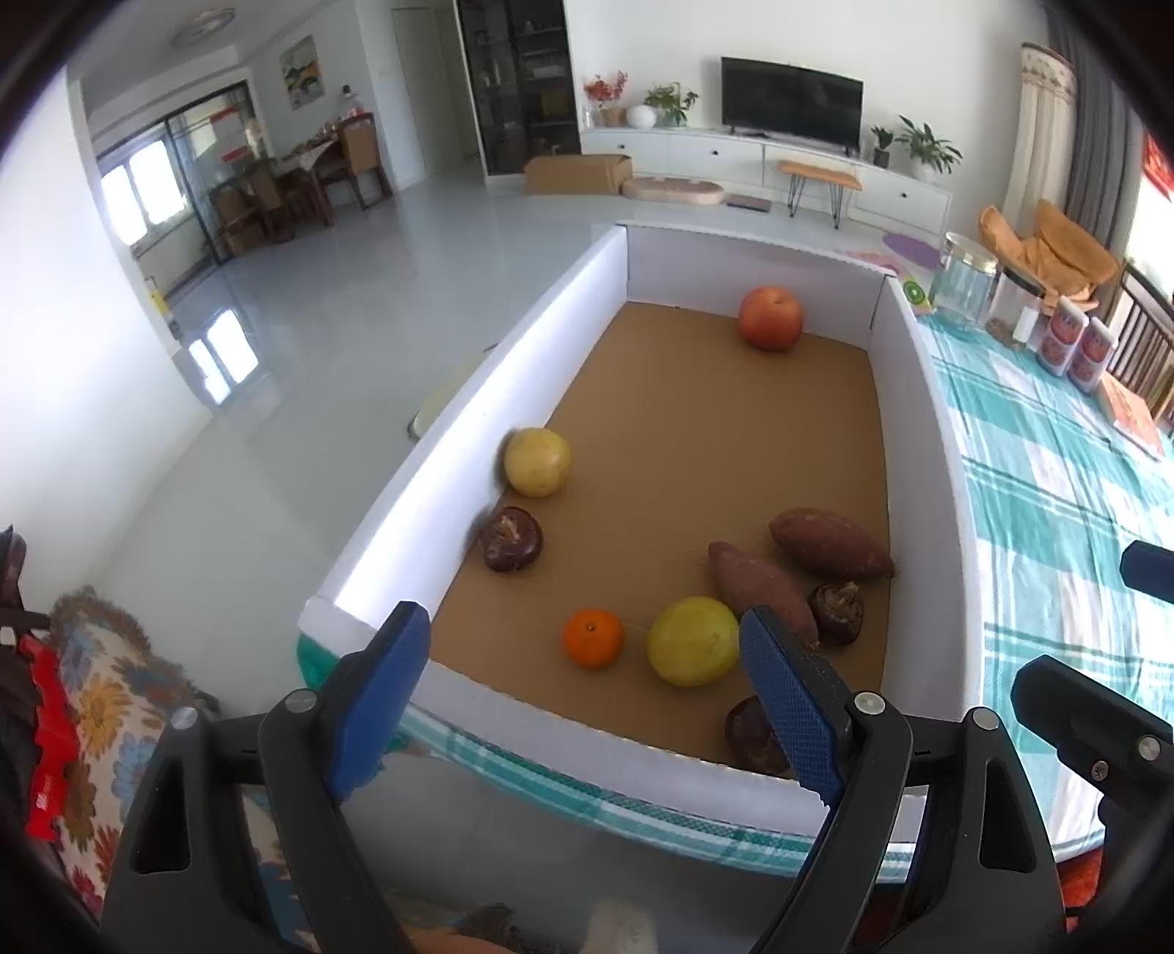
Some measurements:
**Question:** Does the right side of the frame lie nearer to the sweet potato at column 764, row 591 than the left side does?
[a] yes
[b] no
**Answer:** [a] yes

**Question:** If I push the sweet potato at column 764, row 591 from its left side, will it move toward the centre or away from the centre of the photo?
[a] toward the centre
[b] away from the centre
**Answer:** [b] away from the centre

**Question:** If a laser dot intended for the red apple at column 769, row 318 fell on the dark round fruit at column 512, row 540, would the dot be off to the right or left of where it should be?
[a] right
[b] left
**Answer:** [b] left

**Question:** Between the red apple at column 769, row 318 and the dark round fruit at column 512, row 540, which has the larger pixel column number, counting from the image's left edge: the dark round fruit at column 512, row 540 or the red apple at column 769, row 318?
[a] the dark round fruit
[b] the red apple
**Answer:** [b] the red apple

